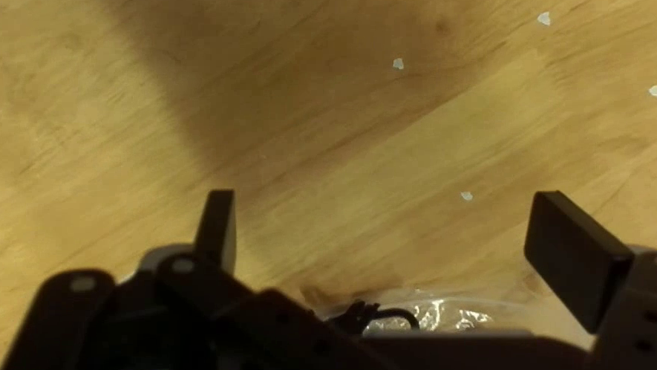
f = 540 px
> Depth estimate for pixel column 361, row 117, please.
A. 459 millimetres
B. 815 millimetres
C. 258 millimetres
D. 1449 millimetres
C.
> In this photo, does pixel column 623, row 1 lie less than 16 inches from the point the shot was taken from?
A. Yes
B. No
A.
